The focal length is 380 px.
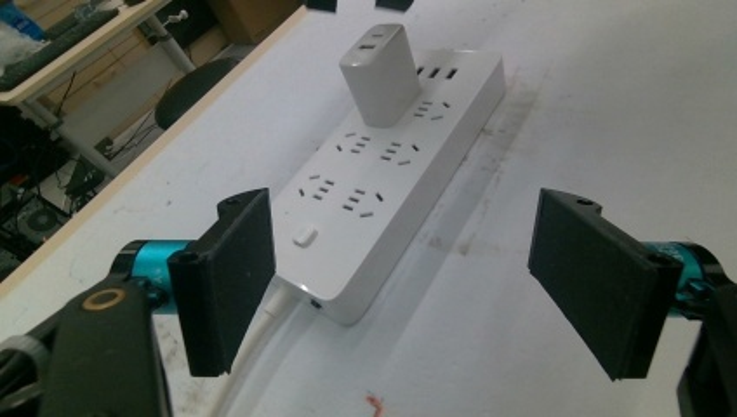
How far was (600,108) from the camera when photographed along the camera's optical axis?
0.245 m

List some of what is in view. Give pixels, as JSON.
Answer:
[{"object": "stool", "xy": [195, 92]}]

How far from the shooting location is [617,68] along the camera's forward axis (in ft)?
0.863

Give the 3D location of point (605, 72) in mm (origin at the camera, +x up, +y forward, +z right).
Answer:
(97, 265, 168)

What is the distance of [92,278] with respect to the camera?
31.1cm

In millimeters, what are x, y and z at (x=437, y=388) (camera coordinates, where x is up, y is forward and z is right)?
(-82, 172, 31)

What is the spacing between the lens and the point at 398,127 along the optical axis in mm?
254

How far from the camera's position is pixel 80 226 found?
0.377 m

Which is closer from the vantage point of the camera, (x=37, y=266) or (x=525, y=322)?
(x=525, y=322)

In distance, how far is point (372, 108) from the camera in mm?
250

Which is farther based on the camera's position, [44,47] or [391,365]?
[44,47]

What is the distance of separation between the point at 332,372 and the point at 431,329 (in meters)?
0.055

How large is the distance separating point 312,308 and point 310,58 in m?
0.325

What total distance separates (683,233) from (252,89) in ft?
1.362

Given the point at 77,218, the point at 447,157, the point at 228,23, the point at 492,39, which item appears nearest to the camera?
the point at 447,157

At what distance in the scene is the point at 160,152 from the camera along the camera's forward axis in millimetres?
446

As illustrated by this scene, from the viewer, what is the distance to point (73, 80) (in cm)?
158.2

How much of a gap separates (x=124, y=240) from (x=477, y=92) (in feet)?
1.042
